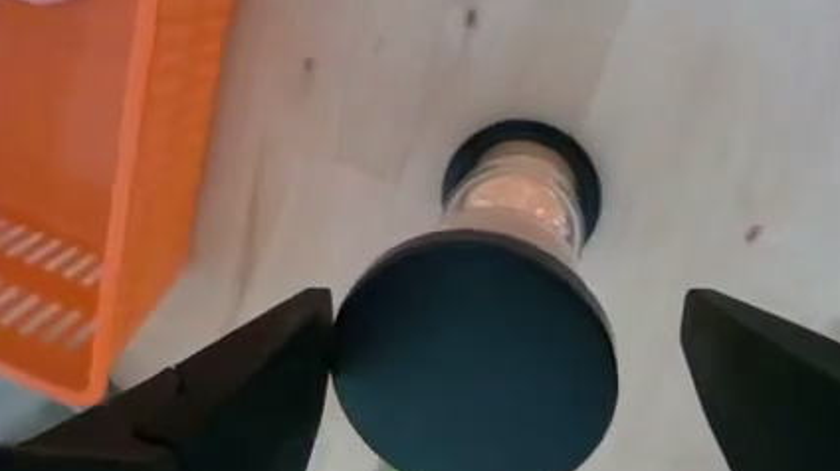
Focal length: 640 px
Q: What is the two-direction offset between the gripper axis and the orange tray seen at (197, 74), in metres? Format: JSON Positive means right and up.
A: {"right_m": -0.077, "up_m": 0.028}
Q: How far to the left or right of where the gripper is pointing is the sand timer seen at (478, 376), in metres? Format: JSON Positive means right.
A: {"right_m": -0.006}
Q: How far forward must the end effector still travel before its fingertips draw even with the orange tray seen at (197, 74), in metres? Format: JSON
A: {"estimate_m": 0.075}
